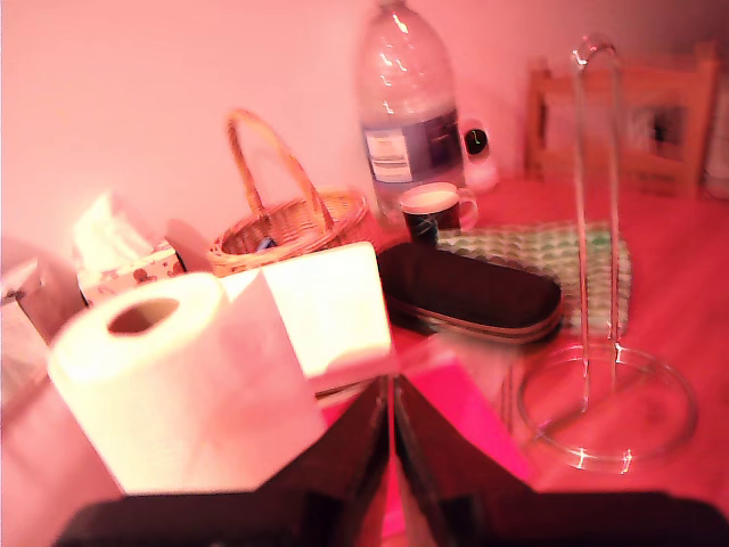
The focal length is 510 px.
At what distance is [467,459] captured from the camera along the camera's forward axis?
3.48 inches

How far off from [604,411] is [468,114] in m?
0.683

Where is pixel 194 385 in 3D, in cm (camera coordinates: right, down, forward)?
(-8.7, 5.2, 25.3)

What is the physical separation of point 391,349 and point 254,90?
1.514ft

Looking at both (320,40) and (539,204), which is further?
(539,204)

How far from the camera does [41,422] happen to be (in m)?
0.384

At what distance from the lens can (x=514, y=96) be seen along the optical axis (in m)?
1.019

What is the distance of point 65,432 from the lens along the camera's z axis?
1.291 feet

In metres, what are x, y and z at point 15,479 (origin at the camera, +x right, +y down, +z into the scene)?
(-0.245, 0.137, 0.353)

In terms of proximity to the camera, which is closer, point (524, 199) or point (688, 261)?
point (688, 261)

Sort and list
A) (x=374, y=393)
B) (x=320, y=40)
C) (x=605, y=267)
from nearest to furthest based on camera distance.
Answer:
(x=374, y=393), (x=605, y=267), (x=320, y=40)

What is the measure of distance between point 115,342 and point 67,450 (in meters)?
0.190

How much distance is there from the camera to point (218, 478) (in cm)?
27.6

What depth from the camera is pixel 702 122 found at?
76.8 cm

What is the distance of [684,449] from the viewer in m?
0.382

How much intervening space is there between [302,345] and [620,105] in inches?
27.32

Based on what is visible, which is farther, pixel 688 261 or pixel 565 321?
pixel 688 261

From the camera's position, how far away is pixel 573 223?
2.457 ft

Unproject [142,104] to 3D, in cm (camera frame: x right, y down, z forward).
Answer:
(-29.3, -22.4, 66.1)

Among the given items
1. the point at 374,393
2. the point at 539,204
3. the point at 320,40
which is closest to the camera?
the point at 374,393

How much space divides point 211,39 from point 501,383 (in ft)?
1.861

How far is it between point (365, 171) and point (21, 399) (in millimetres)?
619

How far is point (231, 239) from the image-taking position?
671mm
